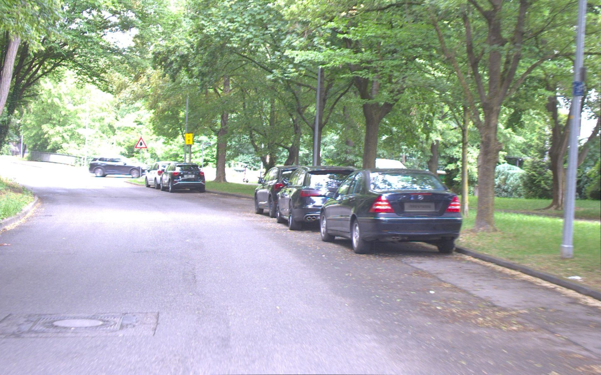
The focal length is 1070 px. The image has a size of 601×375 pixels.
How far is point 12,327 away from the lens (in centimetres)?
977

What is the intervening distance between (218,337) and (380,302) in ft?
9.74

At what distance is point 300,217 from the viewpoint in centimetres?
2350

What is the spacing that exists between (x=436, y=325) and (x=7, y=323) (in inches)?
158

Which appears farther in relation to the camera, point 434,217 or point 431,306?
point 434,217

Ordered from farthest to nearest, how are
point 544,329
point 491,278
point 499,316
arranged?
point 491,278
point 499,316
point 544,329

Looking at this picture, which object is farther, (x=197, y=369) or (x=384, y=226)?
(x=384, y=226)

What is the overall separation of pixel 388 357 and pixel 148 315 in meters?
2.98

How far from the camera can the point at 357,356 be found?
855cm

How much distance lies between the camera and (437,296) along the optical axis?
12.4m

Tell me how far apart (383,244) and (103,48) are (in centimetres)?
2812

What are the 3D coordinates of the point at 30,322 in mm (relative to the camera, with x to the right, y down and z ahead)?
(-2504, 1297, 10031)

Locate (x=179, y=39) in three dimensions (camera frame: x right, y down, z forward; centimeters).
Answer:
(-591, -712, 5318)

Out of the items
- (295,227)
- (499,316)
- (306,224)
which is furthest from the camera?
(295,227)

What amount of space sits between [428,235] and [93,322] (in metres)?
7.90

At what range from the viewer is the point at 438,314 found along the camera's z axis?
10.9 metres

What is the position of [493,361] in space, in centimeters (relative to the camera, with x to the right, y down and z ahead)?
(149, 135, 820)

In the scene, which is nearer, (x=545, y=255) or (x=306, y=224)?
(x=545, y=255)

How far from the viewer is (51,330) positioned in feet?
31.5

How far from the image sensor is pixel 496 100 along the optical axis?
64.2ft

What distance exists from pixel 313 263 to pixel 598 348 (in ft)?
25.5

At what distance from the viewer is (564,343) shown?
9166mm

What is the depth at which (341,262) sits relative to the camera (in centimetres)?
1667
